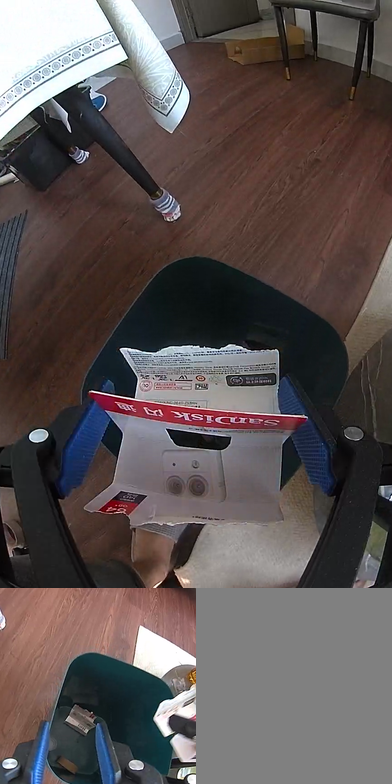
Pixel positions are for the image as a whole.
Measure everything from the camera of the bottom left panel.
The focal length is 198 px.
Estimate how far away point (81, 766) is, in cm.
51.5
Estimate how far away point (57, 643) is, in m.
0.67
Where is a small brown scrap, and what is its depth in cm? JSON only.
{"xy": [66, 764], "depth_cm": 49.3}
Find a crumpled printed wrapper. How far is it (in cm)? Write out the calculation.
Position in the image: (80, 719)
Opposite edges: (75, 729), (87, 711)
Size in the image = √((87 - 75)² + (729 - 711)²) = 22 px
Real size ≈ 6.3 cm
Distance = focal length × real size / size in the image = 198 × 6.3 / 22 = 56.7 cm
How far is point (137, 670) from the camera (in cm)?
34.7
